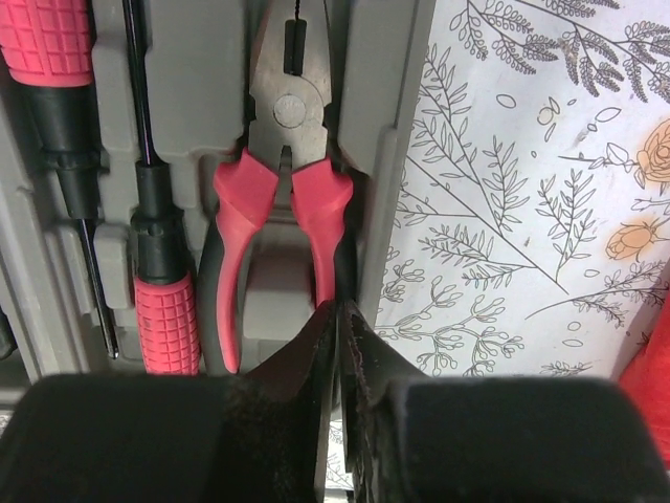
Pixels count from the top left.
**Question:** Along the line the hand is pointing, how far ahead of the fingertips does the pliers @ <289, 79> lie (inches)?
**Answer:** 1.4 in in the pointing direction.

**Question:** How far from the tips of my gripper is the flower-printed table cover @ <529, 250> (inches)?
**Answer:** Around 3.5 in, I'd say.

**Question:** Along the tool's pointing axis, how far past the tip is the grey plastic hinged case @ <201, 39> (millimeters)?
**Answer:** 36 mm in the pointing direction.

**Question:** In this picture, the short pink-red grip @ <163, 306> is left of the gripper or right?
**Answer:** Left, no doubt.

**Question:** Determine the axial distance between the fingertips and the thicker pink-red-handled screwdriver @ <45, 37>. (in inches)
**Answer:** 1.1 in along the approach axis.

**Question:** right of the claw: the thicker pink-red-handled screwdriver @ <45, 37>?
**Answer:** no

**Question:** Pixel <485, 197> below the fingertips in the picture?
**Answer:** No.

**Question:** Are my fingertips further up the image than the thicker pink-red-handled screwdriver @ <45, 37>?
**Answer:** No.

